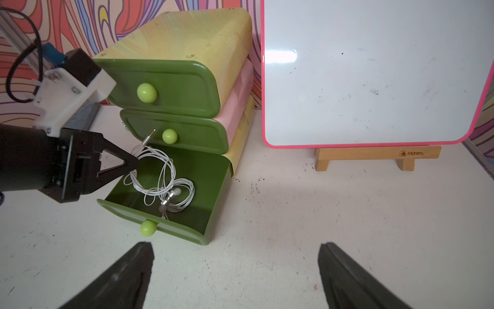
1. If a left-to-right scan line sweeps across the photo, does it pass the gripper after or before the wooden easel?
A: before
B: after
A
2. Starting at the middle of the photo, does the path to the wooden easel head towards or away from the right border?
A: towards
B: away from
A
